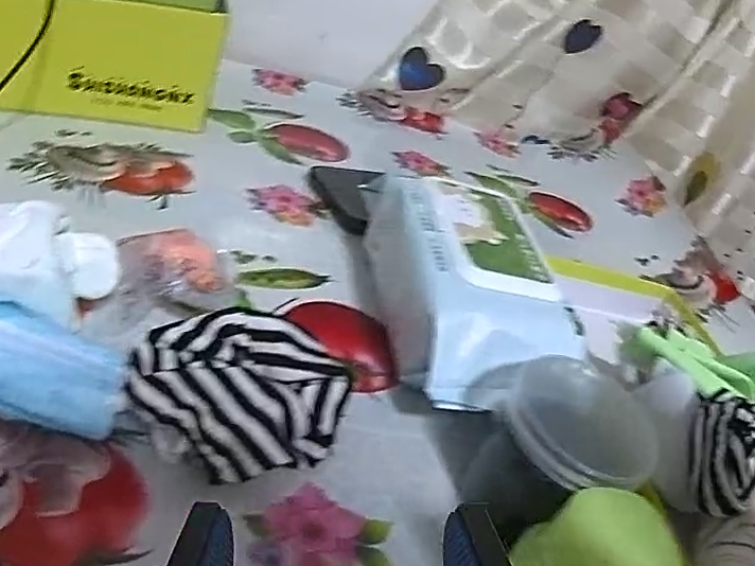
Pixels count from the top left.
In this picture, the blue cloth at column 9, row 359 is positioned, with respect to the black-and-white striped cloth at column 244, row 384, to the left.
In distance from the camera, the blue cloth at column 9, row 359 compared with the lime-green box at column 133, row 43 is closer.
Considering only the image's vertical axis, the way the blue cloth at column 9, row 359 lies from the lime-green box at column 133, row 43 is down.
